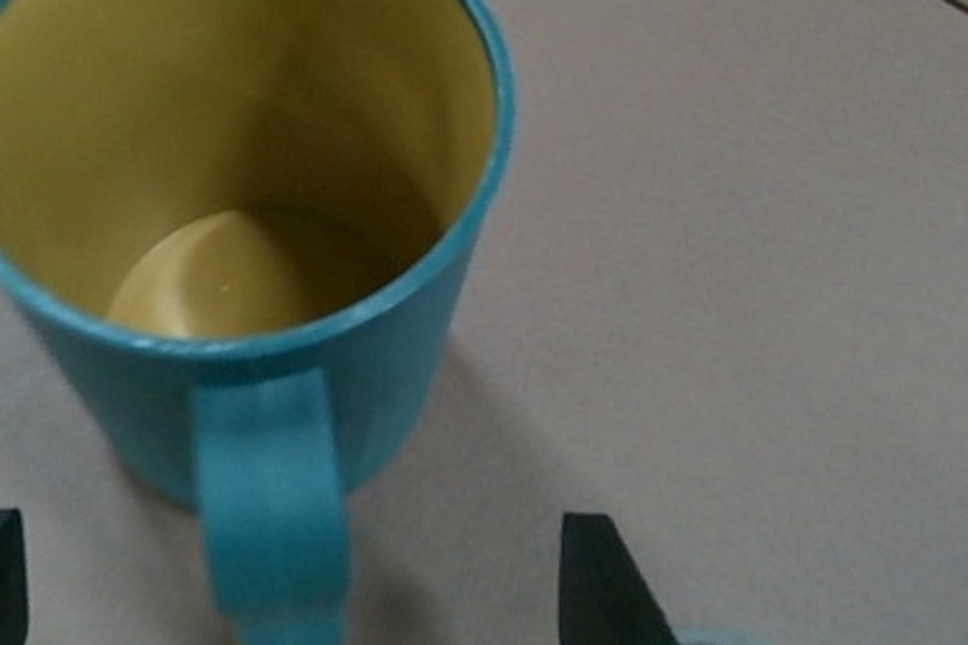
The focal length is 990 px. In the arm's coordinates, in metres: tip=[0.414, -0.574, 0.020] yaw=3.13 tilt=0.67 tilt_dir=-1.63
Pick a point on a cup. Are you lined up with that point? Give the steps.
Cup: pixel (227, 166)
Spot straight below the gripper: (291, 576)
Offset right in the picture ≈ -0.016 m
Offset up in the picture ≈ 0.091 m
Picture right, in the arm's axes = (cos(yaw), sin(yaw)) = (cos(3.13), sin(3.13)) = (-1.000, 0.012)
Picture up, in the arm's axes = (-sin(yaw), cos(yaw)) = (-0.012, -1.000)
Move = offset right × picture right + offset up × picture up = -0.016 × (-1.000, 0.012) + 0.091 × (-0.012, -1.000) = (0.015, -0.091) m
New position = tip + move = (0.414, -0.574) + (0.015, -0.091) = (0.429, -0.665) m
Distance to move = √(0.015² + (-0.091)²) = 0.092 m
Lined up (within 0.02 m)? 0.092 ≥ 0.02, so no
